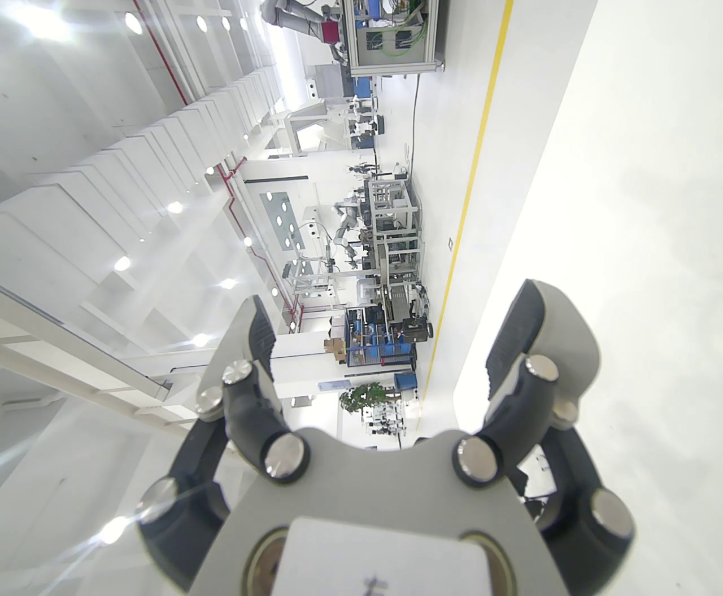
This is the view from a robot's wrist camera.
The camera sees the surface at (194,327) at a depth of 4.69 metres.
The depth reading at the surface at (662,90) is 0.18 metres.
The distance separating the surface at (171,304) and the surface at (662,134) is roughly 5.55 metres.
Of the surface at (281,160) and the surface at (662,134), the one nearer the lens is the surface at (662,134).
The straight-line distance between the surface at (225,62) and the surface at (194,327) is 5.09 metres.
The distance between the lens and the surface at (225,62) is 4.85 metres.
